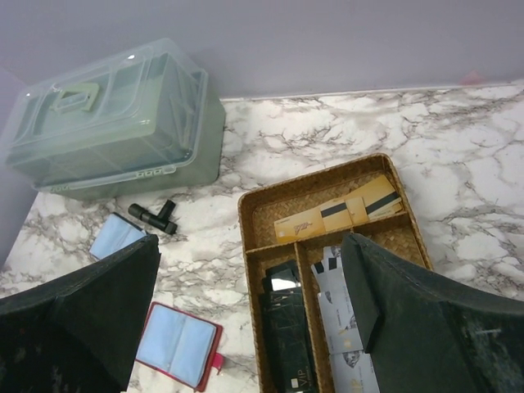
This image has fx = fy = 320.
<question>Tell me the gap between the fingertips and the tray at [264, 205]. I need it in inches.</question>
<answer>Approximately 17.1 inches</answer>
